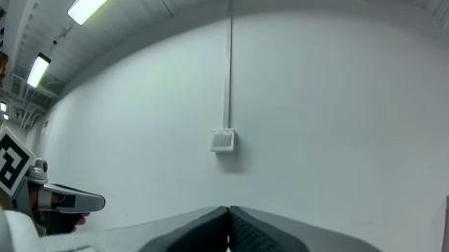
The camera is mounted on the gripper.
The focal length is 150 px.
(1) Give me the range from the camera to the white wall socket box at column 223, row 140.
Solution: Around 53.5 cm.
